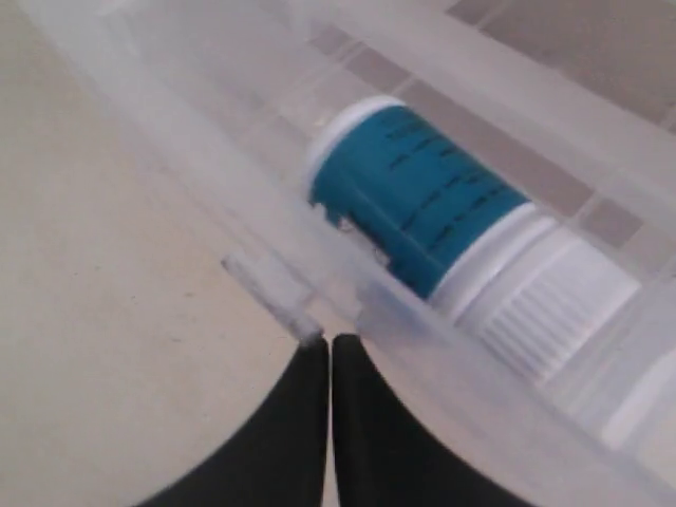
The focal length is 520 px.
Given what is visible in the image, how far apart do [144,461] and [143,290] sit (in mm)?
99

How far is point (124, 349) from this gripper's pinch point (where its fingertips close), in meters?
0.22

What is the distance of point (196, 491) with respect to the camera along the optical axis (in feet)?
0.20

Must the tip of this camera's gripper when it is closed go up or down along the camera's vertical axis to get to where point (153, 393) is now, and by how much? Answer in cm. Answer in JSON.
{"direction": "down", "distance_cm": 5.5}

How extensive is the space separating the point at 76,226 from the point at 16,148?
0.338 ft

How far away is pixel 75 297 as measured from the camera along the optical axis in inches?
12.61

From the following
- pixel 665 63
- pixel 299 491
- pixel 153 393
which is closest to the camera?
pixel 299 491

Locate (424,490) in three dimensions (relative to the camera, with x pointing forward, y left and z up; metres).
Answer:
(0.062, -0.010, -0.030)

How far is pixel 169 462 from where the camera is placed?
0.26 m

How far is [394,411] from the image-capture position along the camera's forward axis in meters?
0.08

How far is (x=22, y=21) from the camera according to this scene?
495 mm

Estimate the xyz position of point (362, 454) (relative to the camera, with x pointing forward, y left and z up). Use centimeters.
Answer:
(7.1, -0.4, -3.0)

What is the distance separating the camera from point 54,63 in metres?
0.45

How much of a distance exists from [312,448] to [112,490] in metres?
0.23

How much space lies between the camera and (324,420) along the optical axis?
3.63 inches

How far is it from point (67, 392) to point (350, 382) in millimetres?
253

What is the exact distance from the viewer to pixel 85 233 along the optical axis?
0.35 metres

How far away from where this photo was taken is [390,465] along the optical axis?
68 millimetres

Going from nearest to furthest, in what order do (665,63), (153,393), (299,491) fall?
(299,491)
(153,393)
(665,63)

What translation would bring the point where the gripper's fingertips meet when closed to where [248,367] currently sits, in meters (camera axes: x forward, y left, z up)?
(0.167, 0.048, -0.042)

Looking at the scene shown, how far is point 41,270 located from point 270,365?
165mm

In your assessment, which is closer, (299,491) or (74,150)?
(299,491)

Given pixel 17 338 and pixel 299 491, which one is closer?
pixel 299 491

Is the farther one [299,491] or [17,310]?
[17,310]

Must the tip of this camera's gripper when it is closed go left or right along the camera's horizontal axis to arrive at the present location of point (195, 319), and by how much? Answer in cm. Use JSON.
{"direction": "left", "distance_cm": 8.2}

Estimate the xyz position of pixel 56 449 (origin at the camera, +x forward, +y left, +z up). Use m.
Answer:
(0.270, 0.144, -0.112)

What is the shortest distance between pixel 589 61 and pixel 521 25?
2.51 inches
